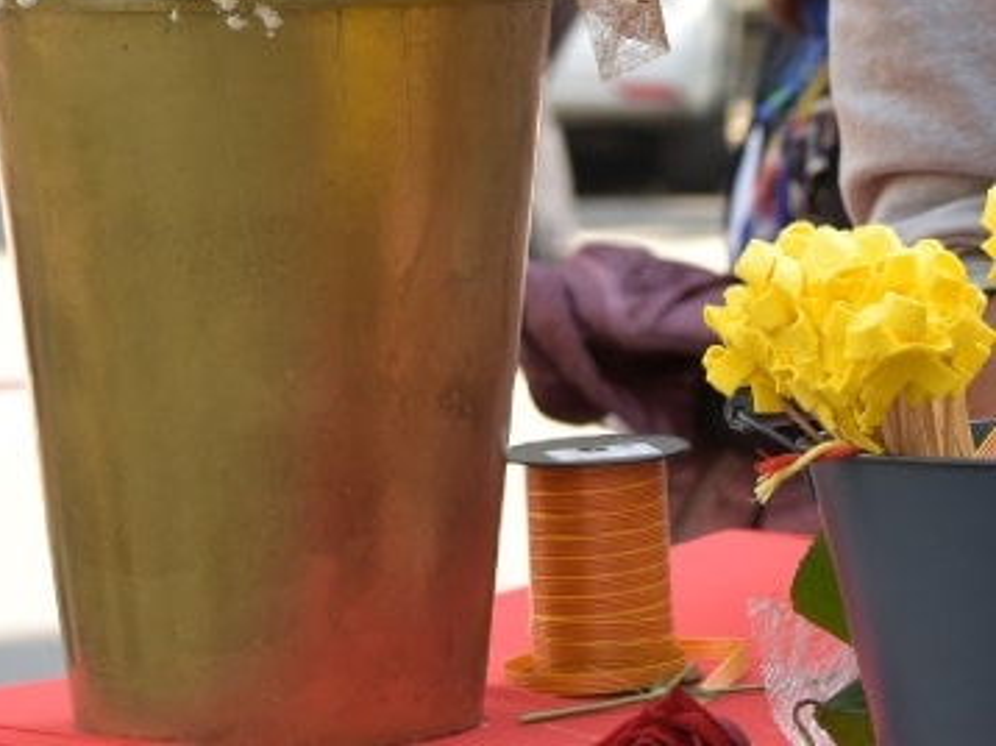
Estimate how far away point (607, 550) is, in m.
3.548
